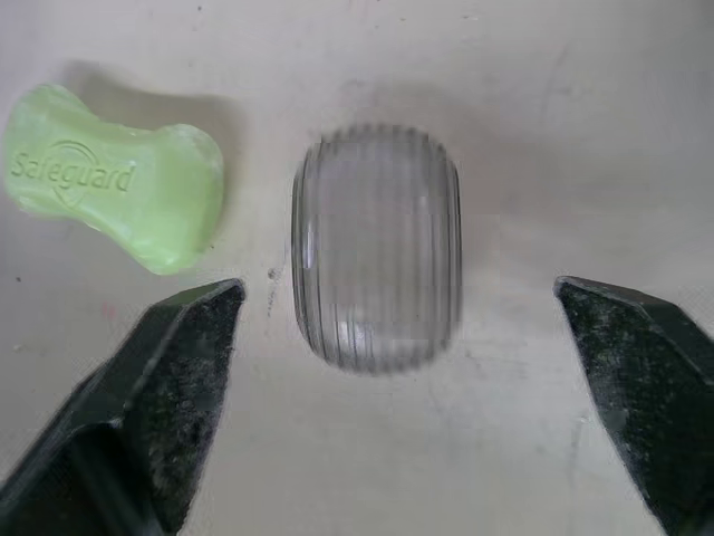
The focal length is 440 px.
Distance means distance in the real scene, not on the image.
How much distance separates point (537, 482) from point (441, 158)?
9.4 cm

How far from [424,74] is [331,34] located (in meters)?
0.035

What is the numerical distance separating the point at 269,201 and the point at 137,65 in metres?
0.078

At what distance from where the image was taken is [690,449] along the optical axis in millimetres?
62

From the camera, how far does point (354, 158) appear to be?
0.102m

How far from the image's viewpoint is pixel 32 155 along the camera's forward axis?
147 mm

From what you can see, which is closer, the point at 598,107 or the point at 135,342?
the point at 135,342

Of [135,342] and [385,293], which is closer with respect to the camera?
[135,342]

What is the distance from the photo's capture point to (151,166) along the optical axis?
0.444 ft

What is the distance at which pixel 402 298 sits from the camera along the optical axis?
0.327 feet

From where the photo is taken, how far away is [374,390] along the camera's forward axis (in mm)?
137

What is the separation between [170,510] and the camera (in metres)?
0.065

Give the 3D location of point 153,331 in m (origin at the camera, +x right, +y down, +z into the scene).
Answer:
(-0.032, 0.010, 0.069)

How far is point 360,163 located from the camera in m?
0.101

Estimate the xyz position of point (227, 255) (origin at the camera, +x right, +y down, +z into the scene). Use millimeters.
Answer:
(-47, -4, 156)

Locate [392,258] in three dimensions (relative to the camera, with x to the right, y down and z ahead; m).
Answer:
(0.008, -0.002, 0.099)

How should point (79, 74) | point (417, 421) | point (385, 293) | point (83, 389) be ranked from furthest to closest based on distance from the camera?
point (79, 74), point (417, 421), point (385, 293), point (83, 389)

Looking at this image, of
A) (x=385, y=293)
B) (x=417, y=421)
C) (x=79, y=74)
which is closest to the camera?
(x=385, y=293)

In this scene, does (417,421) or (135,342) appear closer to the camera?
(135,342)

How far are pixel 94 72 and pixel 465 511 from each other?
20.9 centimetres

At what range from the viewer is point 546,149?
11.8 centimetres

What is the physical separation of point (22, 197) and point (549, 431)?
189mm
